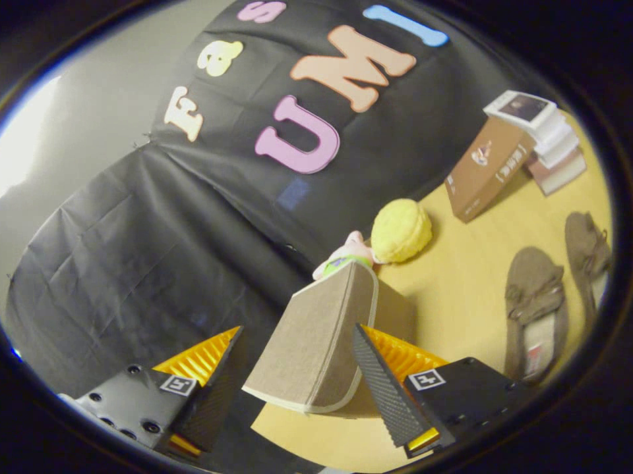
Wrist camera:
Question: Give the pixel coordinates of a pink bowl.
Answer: pink bowl not found

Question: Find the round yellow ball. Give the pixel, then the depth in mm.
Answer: (400,230), 448 millimeters

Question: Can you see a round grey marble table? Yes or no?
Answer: no

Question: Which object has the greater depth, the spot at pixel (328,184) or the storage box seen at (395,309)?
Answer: the spot at pixel (328,184)

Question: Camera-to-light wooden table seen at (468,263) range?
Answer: 330 millimeters

